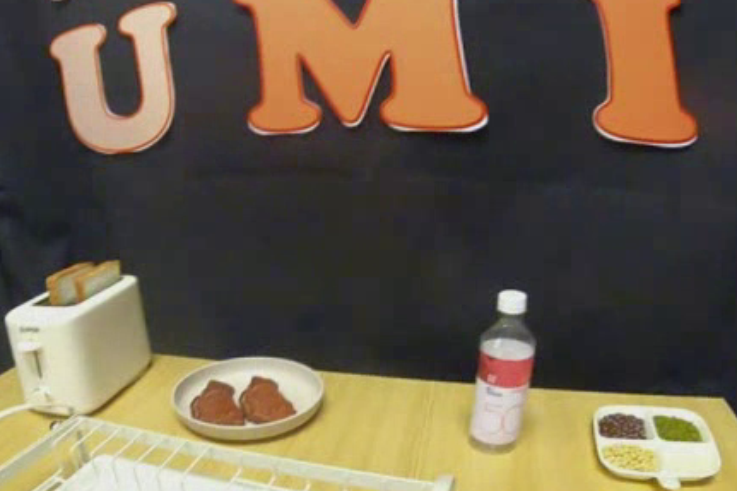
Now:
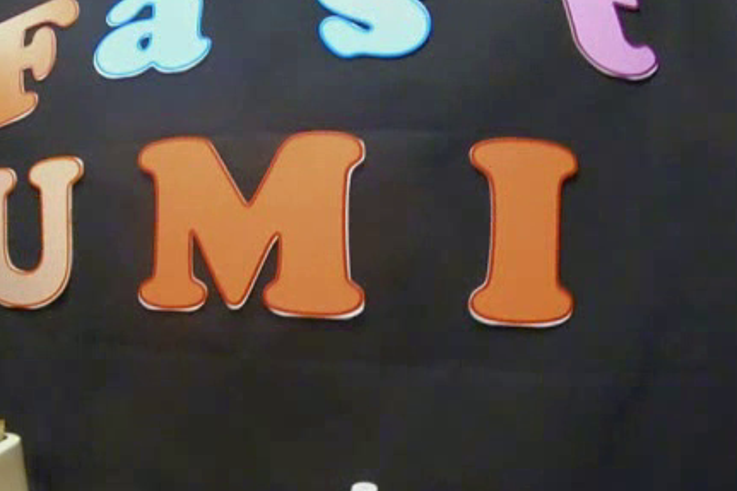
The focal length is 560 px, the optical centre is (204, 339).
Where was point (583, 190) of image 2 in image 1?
[687, 25]
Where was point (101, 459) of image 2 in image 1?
[223, 297]
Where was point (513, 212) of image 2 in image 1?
[625, 35]
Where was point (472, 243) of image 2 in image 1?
[588, 62]
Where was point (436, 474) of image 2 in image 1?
[574, 301]
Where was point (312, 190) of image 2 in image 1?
[418, 10]
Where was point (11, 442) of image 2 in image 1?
[127, 282]
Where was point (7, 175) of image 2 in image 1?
[95, 30]
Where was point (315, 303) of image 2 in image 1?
[436, 117]
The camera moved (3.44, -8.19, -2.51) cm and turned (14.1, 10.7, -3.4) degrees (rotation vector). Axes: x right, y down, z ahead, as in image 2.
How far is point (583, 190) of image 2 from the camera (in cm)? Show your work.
Same point in image 1: (687, 25)
Lens distortion: too large to triangulate
Estimated depth ≈ 61.9 cm
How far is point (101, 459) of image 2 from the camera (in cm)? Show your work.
Same point in image 1: (223, 297)
Lens distortion: too large to triangulate
Estimated depth ≈ 93.2 cm
